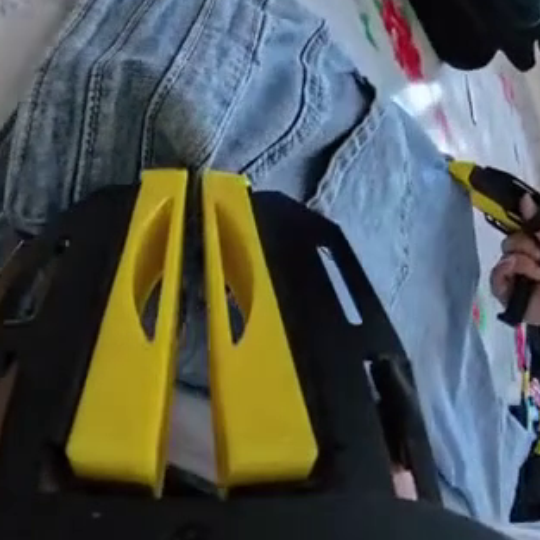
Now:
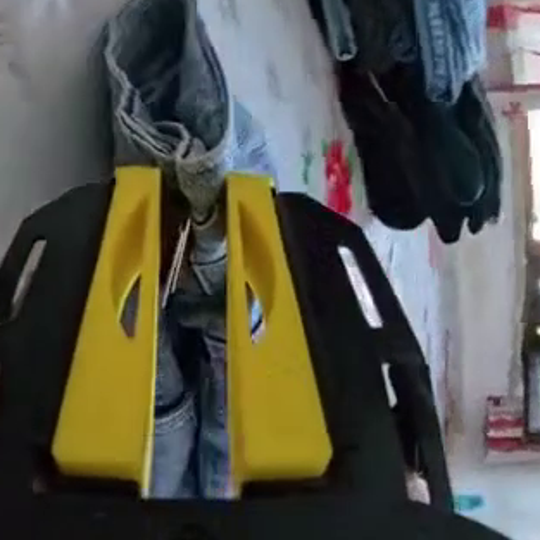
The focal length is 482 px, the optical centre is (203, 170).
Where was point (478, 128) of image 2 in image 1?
out of view
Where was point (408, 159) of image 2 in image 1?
out of view
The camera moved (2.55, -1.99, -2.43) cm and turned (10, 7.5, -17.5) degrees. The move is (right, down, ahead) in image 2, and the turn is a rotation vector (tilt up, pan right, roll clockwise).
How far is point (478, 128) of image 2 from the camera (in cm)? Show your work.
Same point in image 1: out of view, so can't triangulate
Depth by eye ≈ 100.1 cm
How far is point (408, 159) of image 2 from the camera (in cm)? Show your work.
Same point in image 1: out of view, so can't triangulate
Depth by eye ≈ 106.7 cm
